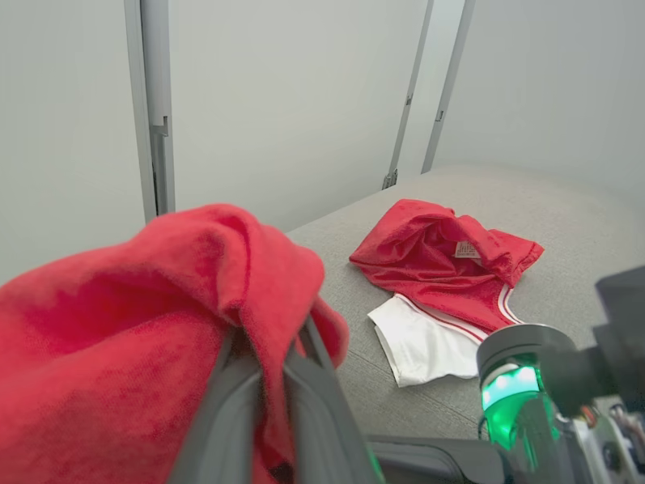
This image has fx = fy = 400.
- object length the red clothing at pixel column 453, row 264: 7.1 inches.
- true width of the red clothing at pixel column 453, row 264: 4.2 inches.
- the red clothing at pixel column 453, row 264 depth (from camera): 18.6 inches.
